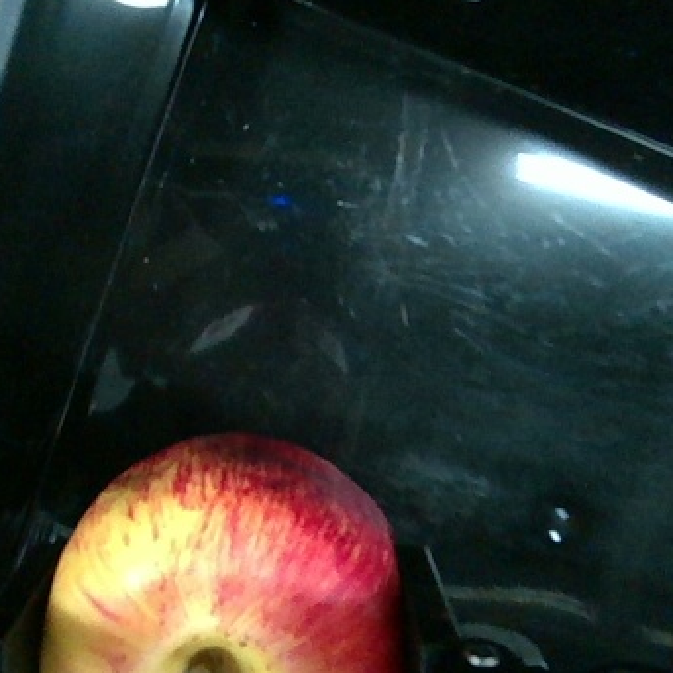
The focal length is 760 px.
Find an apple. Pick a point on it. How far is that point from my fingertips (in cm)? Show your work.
Where the fingertips would meet: pixel (231, 619), depth ≈ 16.4 cm
Apple: pixel (222, 642), depth ≈ 12.7 cm
Ahead = object depth - fingertip depth = 12.7 - 16.4 = -3.7 cm
Right of the fingertips ≈ 0.1 cm
Down from the fingertips ≈ -1.0 cm
Total distance = √(ahead² + right² + down²) = √((-3.7)² + 0.1² + (-1.0)²) = 3.8 cm
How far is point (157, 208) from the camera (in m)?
0.21
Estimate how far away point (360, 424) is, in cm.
22.0
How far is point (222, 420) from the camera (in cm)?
22.0
